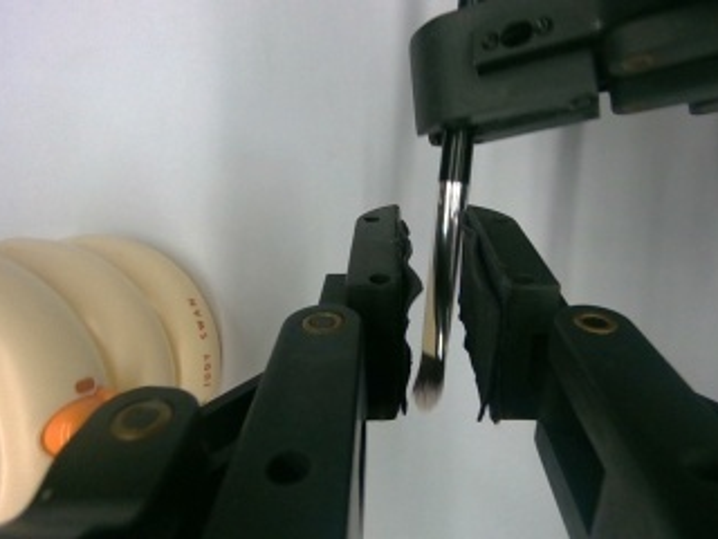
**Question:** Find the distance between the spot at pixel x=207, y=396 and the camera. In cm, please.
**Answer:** about 20.8cm

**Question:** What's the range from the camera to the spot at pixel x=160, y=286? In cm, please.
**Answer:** about 19.7cm

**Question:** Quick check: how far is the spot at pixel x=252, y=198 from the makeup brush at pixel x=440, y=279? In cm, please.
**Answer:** about 13.3cm

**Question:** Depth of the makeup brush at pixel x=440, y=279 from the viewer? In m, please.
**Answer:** about 0.102m

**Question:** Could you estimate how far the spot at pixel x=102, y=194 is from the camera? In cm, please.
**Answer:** about 23.2cm

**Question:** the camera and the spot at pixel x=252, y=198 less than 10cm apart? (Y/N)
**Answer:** N

